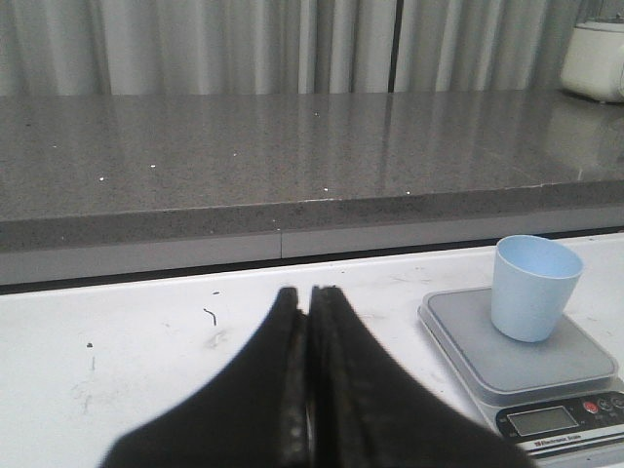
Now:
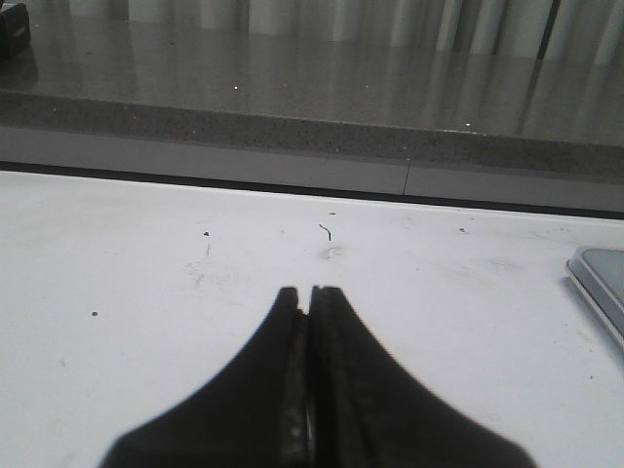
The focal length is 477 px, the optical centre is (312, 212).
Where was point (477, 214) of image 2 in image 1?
[347, 267]
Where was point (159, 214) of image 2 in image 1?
[37, 331]
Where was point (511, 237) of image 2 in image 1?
[376, 286]
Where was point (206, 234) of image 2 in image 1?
[89, 345]
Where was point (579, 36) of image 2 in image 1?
[420, 69]
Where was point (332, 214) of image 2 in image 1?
[216, 293]
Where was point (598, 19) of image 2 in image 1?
[433, 53]
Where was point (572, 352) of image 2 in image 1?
hidden
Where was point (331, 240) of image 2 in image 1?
[216, 324]
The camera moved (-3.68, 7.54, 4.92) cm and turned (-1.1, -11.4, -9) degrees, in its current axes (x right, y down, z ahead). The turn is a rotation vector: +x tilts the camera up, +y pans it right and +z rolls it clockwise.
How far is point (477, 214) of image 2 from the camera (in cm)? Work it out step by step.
Match in image 1: (347, 267)
Lens distortion: small
Without the rotation = (347, 267) rotated by (1.1, 11.4, 9) degrees = (436, 272)
Disparity in y = 272 - 214 = 58 px
Pixels from centre = 272 - 212 = 60 px
Depth = (focal length × move down - pixels from centre × move ahead) / disparity = (477 × 7.54 - 60 × 4.92) / 58 = (3596.58 - 295.2) / 58 = 3301.38 / 58 = 56.9 cm
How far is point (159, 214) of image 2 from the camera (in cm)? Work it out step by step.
Match in image 1: (37, 331)
Lens distortion: small
Without the rotation = (37, 331) rotated by (1.1, 11.4, 9) degrees = (140, 278)
Disparity in y = 278 - 214 = 64 px
Pixels from centre = 278 - 212 = 66 px
Depth = (focal length × move down - pixels from centre × move ahead) / disparity = (477 × 7.54 - 66 × 4.92) / 64 = (3596.58 - 324.72) / 64 = 3271.86 / 64 = 51.1 cm
